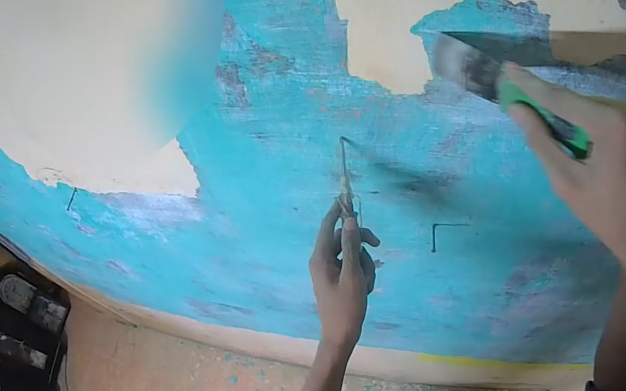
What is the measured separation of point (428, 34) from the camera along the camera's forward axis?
284 millimetres

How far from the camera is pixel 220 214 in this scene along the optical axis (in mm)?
648

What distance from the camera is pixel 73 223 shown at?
896 millimetres

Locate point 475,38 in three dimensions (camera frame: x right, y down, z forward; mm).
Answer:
(136, -138, 276)

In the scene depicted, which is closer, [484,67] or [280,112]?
[484,67]

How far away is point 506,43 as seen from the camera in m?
0.269

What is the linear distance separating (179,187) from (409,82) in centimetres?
42.5

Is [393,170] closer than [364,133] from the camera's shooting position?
No

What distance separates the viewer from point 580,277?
55.4 centimetres

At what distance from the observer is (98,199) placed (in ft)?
2.373

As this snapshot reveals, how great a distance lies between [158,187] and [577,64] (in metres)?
0.629

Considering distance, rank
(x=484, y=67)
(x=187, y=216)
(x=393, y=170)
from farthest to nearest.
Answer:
(x=187, y=216) > (x=393, y=170) > (x=484, y=67)

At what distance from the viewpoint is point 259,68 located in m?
0.360

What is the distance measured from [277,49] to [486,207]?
33.5cm

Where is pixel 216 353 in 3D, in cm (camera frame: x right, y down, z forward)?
(-63.7, 100.4, 217.1)

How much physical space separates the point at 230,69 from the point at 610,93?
1.267ft

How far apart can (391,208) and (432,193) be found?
75 millimetres

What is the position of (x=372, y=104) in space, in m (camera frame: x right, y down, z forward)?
(0.059, -0.094, 0.369)

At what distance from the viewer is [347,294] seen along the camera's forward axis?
36.3 centimetres

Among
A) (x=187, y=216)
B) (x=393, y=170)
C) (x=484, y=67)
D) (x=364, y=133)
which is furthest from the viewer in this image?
(x=187, y=216)

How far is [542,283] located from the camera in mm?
610

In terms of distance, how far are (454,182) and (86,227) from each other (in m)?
0.937
